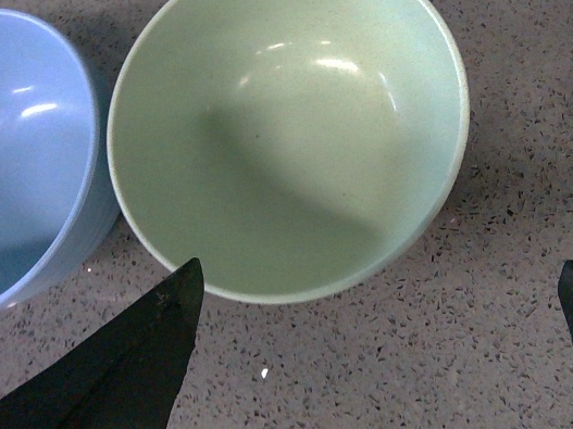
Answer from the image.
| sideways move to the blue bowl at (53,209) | left 15.5 cm |
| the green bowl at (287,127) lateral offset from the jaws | left 3.1 cm |
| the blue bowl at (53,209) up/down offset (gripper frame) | down 5.9 cm |
